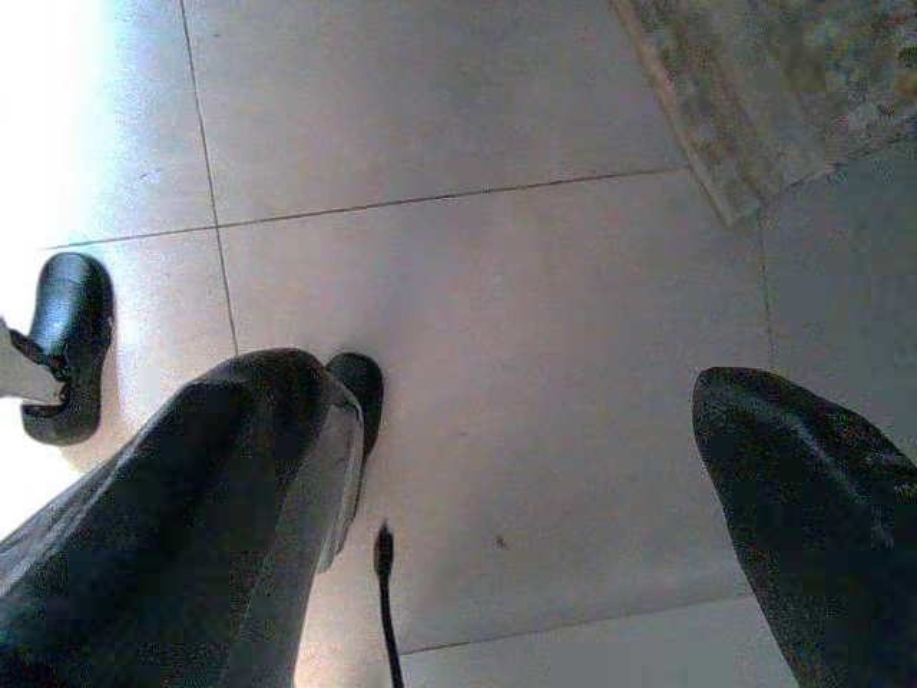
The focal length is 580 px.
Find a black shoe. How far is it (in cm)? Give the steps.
Position in the image: (72, 321)
Endpoints: (55, 443), (81, 255)
Size in the image = sqrt((81 - 55)**2 + (443 - 255)**2) = 190 px
Real size ~ 19.4 cm
Depth = focal length * real size / size in the image = 580 * 19.4 / 190 = 59.2 cm
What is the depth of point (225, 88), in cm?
58.3
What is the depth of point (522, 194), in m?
0.618
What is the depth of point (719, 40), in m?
0.620
